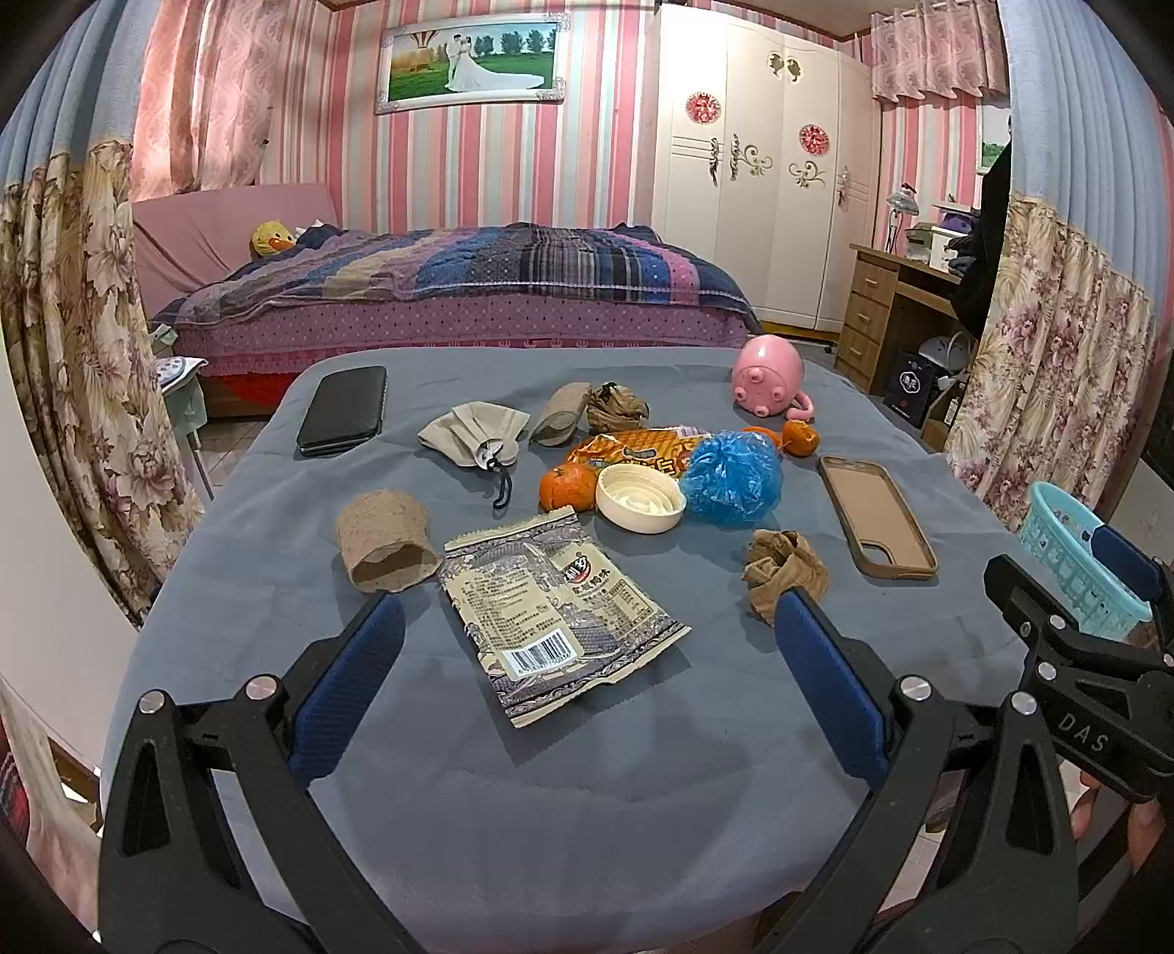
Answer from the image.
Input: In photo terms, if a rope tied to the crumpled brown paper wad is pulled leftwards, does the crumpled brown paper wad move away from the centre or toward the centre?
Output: toward the centre
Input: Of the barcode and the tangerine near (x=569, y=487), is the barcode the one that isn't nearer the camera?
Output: no
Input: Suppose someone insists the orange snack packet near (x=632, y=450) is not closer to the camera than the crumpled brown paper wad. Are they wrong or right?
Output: right
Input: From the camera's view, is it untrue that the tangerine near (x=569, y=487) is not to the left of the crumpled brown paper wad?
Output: yes
